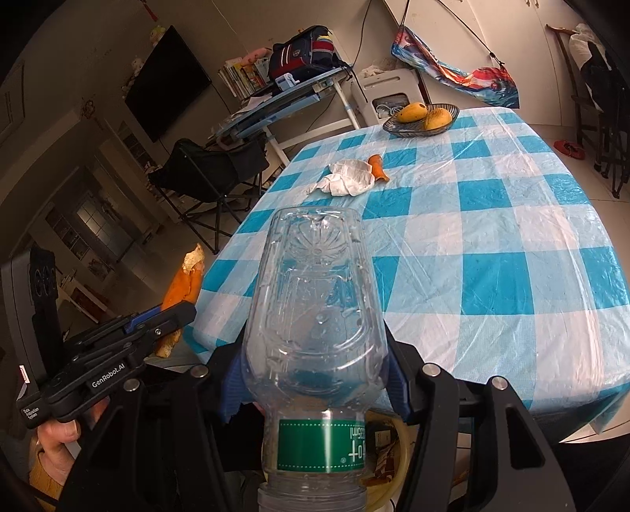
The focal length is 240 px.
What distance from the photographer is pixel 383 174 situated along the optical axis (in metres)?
0.28

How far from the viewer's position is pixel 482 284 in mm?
142

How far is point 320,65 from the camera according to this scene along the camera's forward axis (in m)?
0.82

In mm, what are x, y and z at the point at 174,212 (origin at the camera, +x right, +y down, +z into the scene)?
(-1622, -597, 2425)

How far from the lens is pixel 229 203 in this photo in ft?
6.04

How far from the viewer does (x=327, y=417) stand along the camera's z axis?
75 millimetres

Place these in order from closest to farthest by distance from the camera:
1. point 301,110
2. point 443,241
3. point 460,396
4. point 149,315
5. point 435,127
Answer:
point 460,396, point 149,315, point 443,241, point 435,127, point 301,110

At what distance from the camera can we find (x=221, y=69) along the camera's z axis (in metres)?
1.10

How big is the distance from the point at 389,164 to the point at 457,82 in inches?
37.50

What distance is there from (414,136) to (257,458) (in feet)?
2.00

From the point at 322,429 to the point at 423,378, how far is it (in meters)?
0.04

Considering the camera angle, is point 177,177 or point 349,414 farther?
point 177,177

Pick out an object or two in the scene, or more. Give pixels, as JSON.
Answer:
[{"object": "clear plastic bottle", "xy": [315, 315]}]

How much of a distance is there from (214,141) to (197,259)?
1.72 m

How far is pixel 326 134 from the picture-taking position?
1.45m

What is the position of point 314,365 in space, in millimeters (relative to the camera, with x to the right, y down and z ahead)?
(0, 38, 85)

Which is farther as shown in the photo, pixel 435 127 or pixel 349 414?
pixel 435 127

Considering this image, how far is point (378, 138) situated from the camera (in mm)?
397
